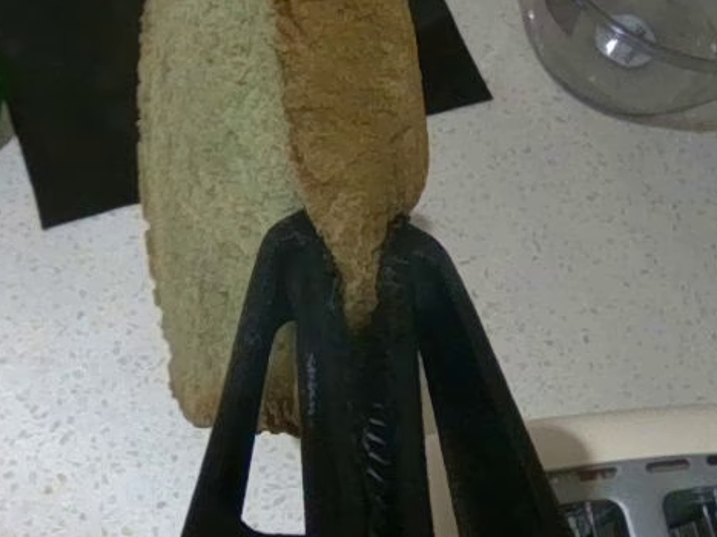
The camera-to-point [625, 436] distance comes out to 12.1 inches.
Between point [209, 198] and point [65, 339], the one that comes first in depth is point [209, 198].
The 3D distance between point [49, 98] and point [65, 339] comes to 5.4 inches.
